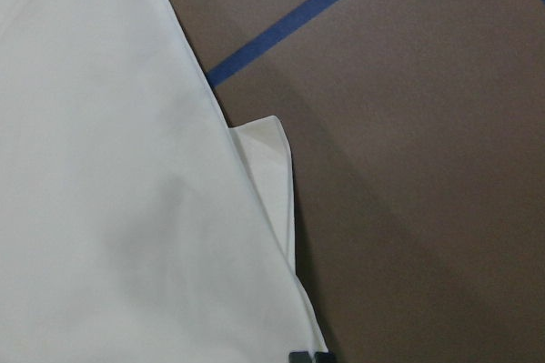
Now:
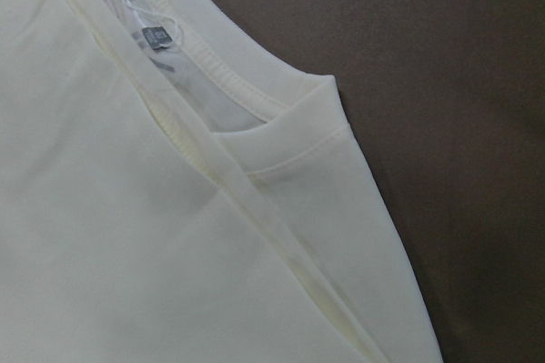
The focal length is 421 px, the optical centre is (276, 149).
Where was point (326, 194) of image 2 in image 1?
out of view
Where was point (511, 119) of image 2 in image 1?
out of view
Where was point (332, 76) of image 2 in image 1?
out of view
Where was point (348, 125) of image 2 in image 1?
out of view
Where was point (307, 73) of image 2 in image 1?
out of view
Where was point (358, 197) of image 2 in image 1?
out of view
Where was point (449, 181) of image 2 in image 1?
out of view
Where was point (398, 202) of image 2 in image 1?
out of view
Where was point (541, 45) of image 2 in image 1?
out of view
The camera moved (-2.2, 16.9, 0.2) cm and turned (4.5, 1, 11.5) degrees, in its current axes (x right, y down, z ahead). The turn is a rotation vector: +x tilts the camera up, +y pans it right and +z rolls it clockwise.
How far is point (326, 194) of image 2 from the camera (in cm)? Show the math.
Match in image 1: out of view, so can't triangulate
Depth ≈ 17.9 cm
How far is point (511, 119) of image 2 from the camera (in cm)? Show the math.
Match in image 1: out of view, so can't triangulate
Depth ≈ 16.2 cm
